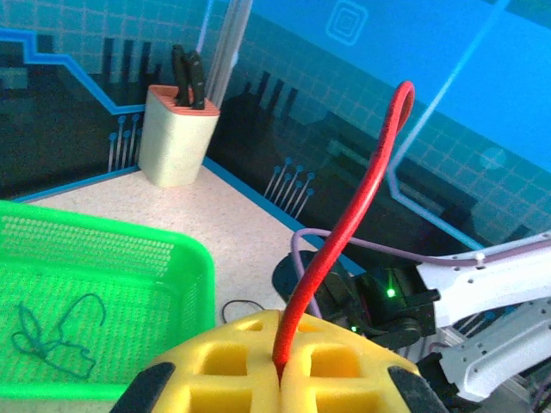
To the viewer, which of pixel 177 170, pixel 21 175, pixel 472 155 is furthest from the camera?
pixel 177 170

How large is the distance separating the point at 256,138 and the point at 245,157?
2.70 inches

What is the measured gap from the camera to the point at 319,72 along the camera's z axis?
2.505 ft

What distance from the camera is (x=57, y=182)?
27.14 inches

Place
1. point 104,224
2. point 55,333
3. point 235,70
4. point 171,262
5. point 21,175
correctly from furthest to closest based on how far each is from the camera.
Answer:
point 235,70, point 21,175, point 171,262, point 104,224, point 55,333

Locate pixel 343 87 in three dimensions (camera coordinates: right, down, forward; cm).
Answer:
(15.3, -26.5, 74.7)

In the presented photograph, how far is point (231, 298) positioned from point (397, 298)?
0.356 meters

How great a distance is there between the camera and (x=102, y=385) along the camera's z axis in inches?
13.85

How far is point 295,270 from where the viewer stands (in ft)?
1.116

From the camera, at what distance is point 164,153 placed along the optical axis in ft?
2.458

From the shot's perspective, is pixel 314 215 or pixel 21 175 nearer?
pixel 21 175

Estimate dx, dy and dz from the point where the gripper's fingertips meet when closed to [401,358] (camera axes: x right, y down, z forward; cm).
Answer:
(2.4, -0.4, -2.7)

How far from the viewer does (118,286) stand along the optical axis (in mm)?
550

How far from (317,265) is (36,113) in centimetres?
68.0

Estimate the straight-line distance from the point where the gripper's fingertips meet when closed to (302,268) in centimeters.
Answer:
24.3

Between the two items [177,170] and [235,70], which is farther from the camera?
[235,70]

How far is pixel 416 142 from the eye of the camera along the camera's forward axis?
2.331ft

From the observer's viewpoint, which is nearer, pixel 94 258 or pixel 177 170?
pixel 94 258

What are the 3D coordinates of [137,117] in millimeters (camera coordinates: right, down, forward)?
(-316, -202, 762)

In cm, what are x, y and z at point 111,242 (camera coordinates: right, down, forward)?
(-26.2, 5.8, 53.3)

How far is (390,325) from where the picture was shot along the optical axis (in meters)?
0.340

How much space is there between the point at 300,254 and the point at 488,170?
0.511 metres

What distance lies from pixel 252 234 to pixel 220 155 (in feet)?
1.006

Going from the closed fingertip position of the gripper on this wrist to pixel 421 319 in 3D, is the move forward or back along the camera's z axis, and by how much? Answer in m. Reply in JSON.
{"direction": "forward", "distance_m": 0.252}

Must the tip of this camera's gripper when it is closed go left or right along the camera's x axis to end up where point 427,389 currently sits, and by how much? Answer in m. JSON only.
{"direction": "right", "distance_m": 0.025}

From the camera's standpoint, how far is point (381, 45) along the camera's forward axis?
0.682 m

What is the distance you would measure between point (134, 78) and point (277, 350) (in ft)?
2.471
